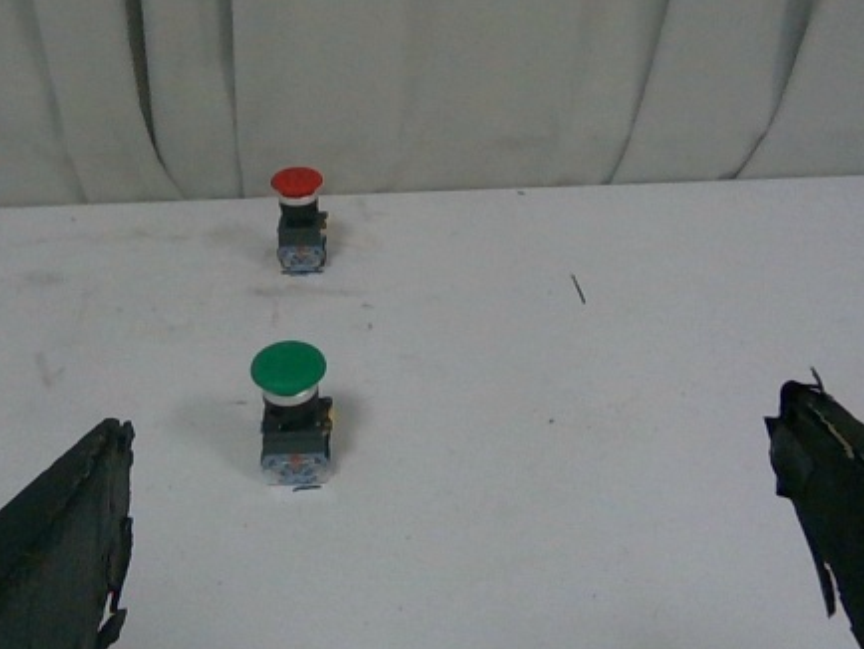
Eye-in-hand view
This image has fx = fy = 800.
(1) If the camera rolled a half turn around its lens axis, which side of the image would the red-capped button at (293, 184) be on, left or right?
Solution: right
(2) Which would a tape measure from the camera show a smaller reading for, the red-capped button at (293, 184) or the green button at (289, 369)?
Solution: the green button
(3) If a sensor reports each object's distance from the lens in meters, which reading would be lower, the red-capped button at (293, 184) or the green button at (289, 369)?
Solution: the green button
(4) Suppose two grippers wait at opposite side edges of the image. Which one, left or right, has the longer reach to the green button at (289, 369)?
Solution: right
